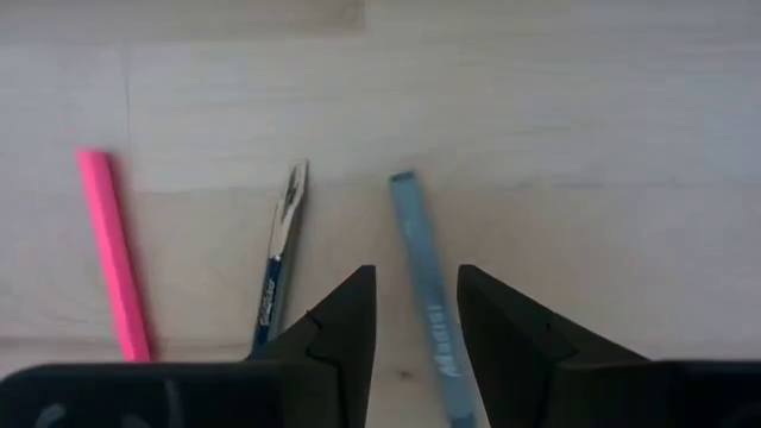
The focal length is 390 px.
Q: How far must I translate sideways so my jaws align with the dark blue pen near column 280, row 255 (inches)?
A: It's 1.7 inches to the left.
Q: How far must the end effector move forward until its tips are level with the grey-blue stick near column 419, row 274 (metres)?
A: Approx. 0.009 metres.
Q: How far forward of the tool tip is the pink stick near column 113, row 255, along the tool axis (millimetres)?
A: The pink stick near column 113, row 255: 10 millimetres.
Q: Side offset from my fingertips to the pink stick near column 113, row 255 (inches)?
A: It's 3.7 inches to the left.
